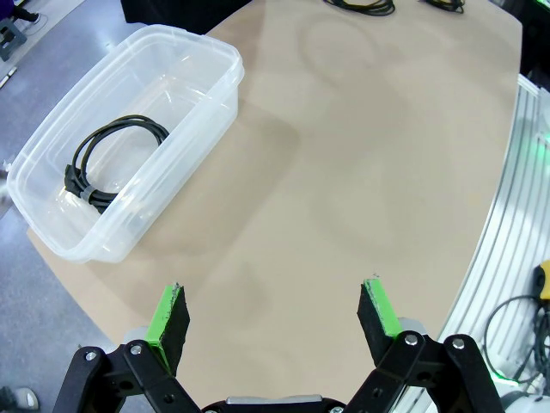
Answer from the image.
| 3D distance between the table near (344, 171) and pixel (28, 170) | 45.2 centimeters |
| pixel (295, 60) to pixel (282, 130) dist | 15.5 centimeters |
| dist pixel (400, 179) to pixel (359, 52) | 26.5 centimeters |
